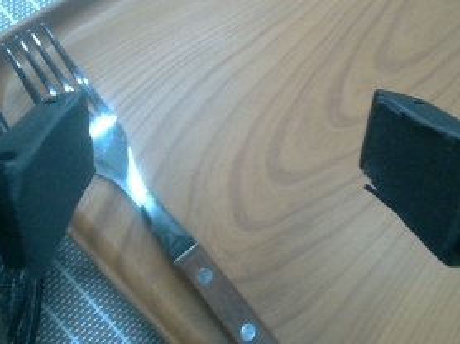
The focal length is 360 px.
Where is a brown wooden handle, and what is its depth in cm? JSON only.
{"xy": [247, 321], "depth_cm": 13.7}
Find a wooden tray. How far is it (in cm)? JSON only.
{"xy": [237, 45], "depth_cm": 17.8}
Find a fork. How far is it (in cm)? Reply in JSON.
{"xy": [113, 156], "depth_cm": 14.8}
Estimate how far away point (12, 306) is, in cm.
11.3
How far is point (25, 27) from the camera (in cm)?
14.7
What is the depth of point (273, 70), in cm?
18.0
